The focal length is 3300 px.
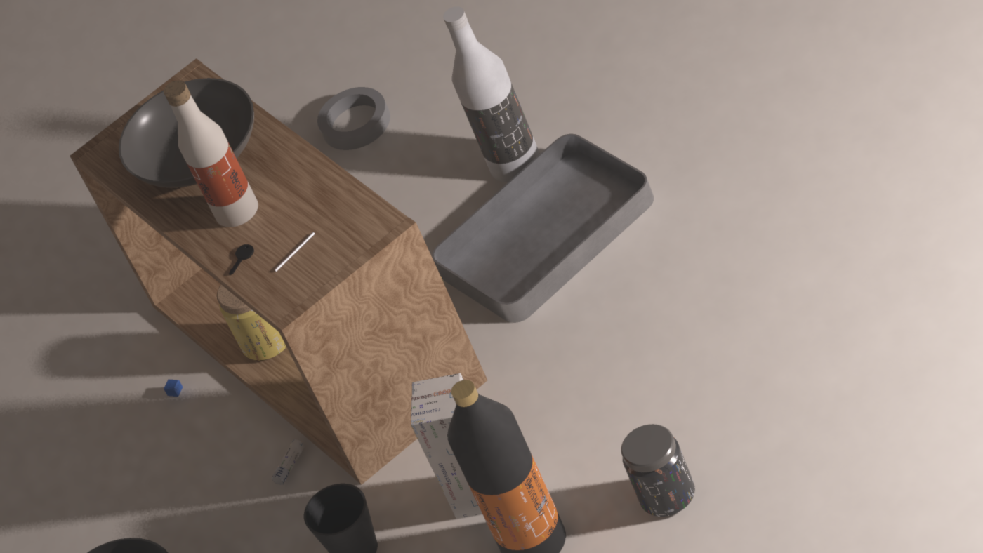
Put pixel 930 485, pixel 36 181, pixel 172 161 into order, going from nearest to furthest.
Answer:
pixel 930 485
pixel 172 161
pixel 36 181

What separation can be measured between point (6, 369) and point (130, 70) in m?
0.60

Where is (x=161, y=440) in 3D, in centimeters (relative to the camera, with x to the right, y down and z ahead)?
(-45.6, 22.7, 456.3)

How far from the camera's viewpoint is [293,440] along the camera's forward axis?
14.653 feet

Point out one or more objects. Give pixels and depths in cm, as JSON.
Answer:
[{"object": "cup", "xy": [341, 520], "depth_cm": 432.8}, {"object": "key", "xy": [242, 255], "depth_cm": 428.2}]

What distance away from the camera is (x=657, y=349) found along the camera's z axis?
440.8 centimetres

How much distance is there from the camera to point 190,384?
15.154 ft

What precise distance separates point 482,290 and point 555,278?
10.1 cm

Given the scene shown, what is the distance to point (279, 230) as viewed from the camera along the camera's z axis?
4299 mm

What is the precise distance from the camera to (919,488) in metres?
4.12

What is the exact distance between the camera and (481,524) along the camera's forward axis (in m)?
4.29

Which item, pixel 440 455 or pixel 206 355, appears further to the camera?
pixel 206 355

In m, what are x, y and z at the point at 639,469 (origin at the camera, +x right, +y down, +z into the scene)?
(0.186, 0.243, 4.147)

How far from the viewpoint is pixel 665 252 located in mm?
4522

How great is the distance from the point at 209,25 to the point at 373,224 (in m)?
0.97

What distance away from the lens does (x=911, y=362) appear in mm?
4265

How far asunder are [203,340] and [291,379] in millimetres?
172

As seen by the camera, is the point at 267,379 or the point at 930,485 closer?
the point at 930,485
